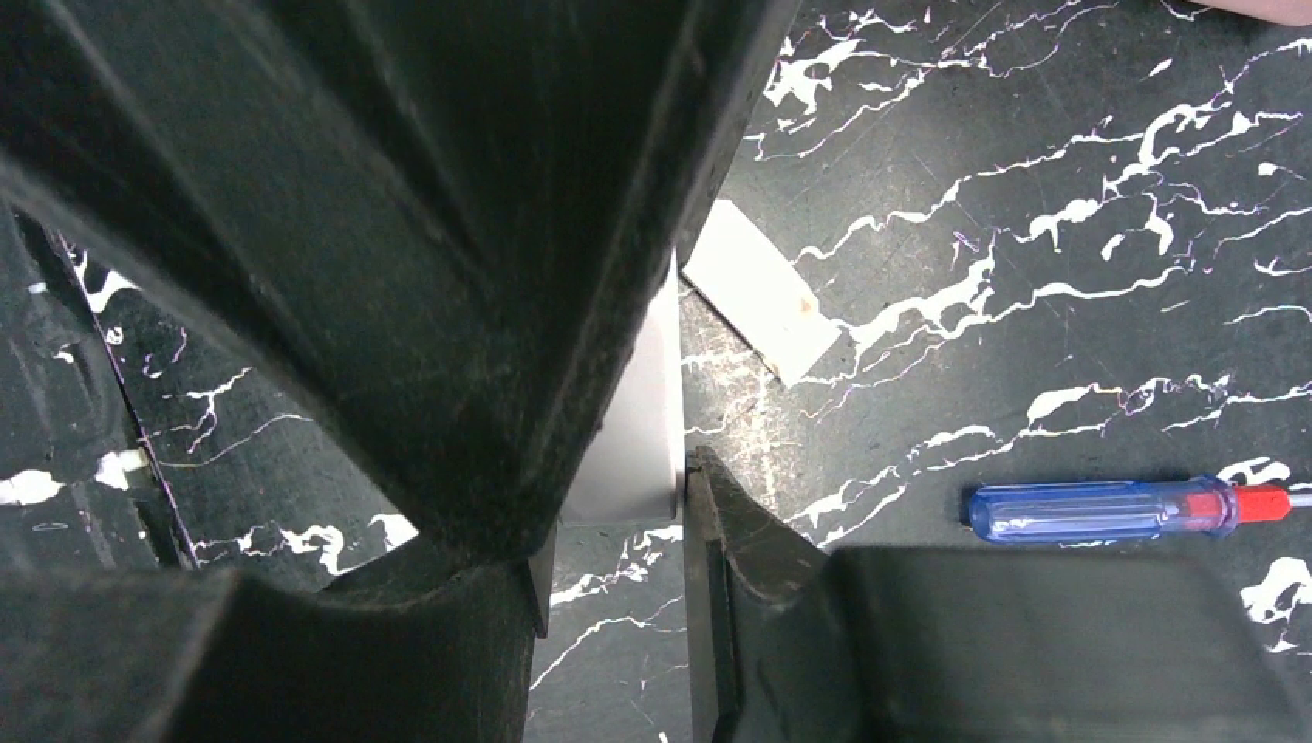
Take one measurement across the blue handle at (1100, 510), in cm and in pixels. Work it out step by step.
Actual span ≈ 9.9 cm
Edges: (970, 516), (1236, 505)
Span in the image = √((1236 − 970)² + (516 − 505)²) = 266 px
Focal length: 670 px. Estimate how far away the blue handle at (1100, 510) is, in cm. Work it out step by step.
Depth = focal length × actual span / span in the image = 670 × 9.9 / 266 = 24.9 cm
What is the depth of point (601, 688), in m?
0.269
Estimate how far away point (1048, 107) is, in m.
0.254
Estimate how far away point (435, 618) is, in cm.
6.8
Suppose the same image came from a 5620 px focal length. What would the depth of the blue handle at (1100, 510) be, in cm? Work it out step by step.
Depth = focal length × actual span / span in the image = 5620 × 9.9 / 266 = 209.2 cm
